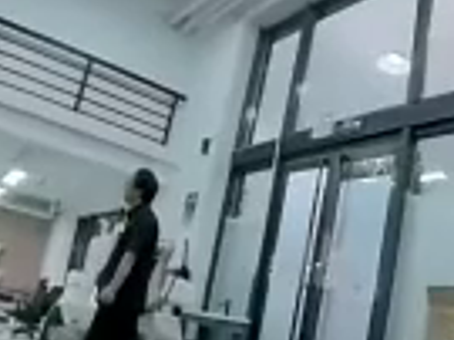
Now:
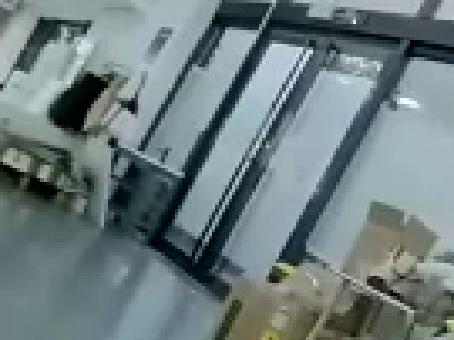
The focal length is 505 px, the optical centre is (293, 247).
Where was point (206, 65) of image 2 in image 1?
[239, 214]
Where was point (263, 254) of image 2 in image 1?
out of view
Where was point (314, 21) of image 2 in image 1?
[320, 142]
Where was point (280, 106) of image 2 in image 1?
[316, 227]
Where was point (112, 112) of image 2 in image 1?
[168, 284]
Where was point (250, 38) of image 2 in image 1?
[269, 177]
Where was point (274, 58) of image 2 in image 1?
[296, 187]
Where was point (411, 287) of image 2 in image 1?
out of view
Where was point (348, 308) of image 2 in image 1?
out of view
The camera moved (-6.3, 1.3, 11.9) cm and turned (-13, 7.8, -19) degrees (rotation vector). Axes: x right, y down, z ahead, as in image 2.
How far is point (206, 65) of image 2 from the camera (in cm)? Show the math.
Match in image 1: (239, 214)
Lens distortion: too large to triangulate
Depth ≈ 486.8 cm
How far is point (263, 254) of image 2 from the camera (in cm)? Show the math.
Match in image 1: out of view, so can't triangulate
Depth ≈ 384.3 cm
